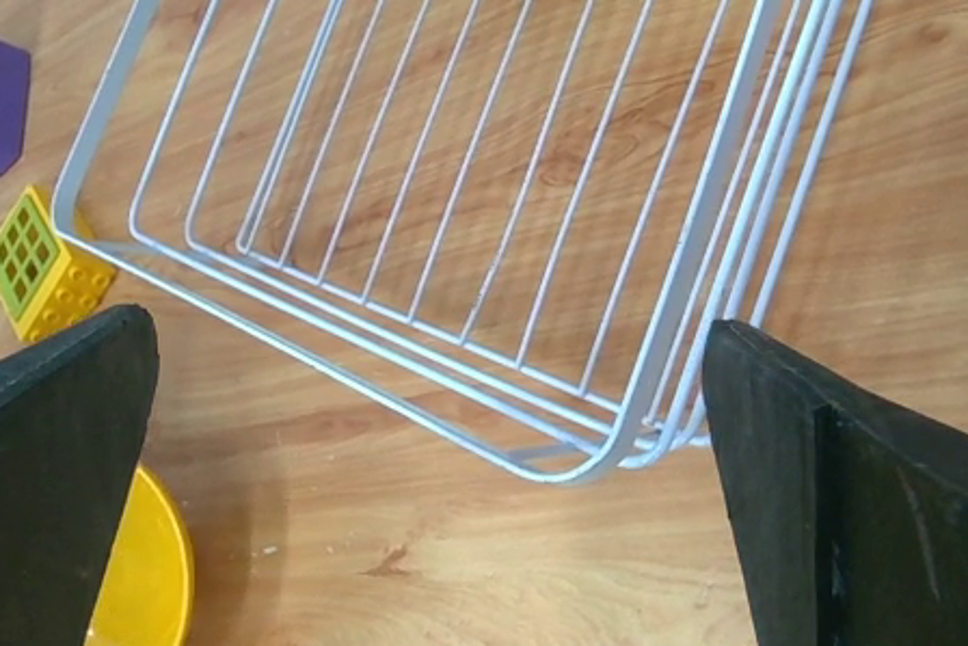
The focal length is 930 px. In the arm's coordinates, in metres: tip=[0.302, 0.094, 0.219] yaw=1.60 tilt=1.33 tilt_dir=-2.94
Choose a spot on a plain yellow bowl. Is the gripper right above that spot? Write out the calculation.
Plain yellow bowl: pixel (143, 601)
Spot straight below the gripper: (814, 473)
Offset right in the picture ~ -0.300 m
Offset up in the picture ~ -0.036 m
Picture right, in the arm's axes = (cos(yaw), sin(yaw)) = (cos(1.60), sin(1.60)) = (-0.029, 1.000)
Picture up, in the arm's axes = (-sin(yaw), cos(yaw)) = (-1.000, -0.029)
Move = offset right * picture right + offset up * picture up = -0.300 * (-0.029, 1.000) + (-0.036) * (-1.000, -0.029) = (0.045, -0.299) m
New position = tip + move = (0.302, 0.094) + (0.045, -0.299) = (0.347, -0.205) m
Distance to move = sqrt(0.045**2 + (-0.299)**2) = 0.302 m
Lined up (within 0.02 m)? 0.302 >= 0.02, so no
